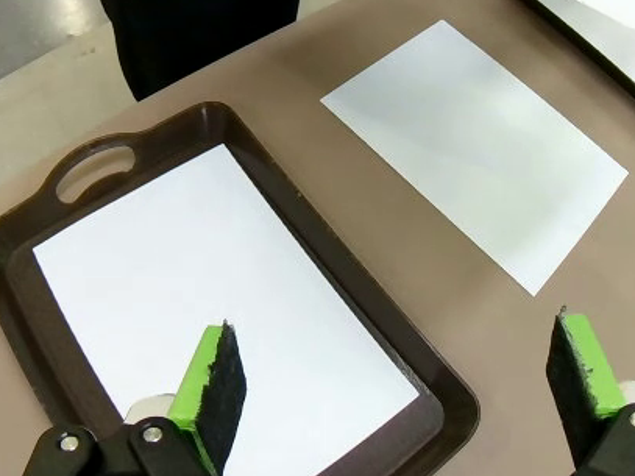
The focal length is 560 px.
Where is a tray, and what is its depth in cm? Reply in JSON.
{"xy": [393, 461], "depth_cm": 40.8}
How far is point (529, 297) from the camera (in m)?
0.51
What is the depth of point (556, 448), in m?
0.44
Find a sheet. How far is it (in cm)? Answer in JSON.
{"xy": [464, 130], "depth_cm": 60.3}
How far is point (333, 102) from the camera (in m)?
0.59
